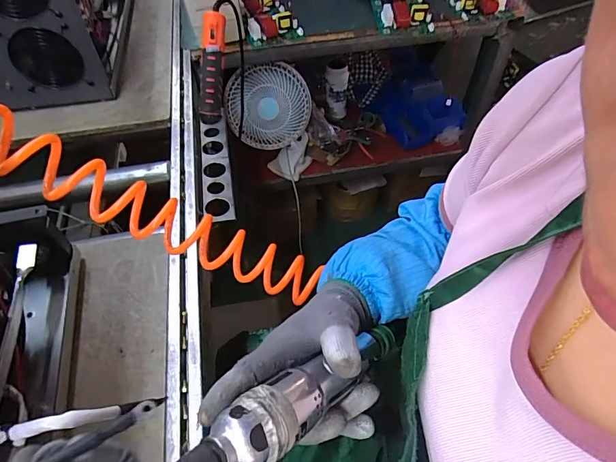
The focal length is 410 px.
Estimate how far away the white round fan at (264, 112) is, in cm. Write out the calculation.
Edges: (223, 105), (312, 105)
Physical span ~ 22.3 cm
Span in the image = 312 - 223 = 89 px
Depth = focal length * physical span / span in the image = 410 * 22.3 / 89 = 102.7 cm
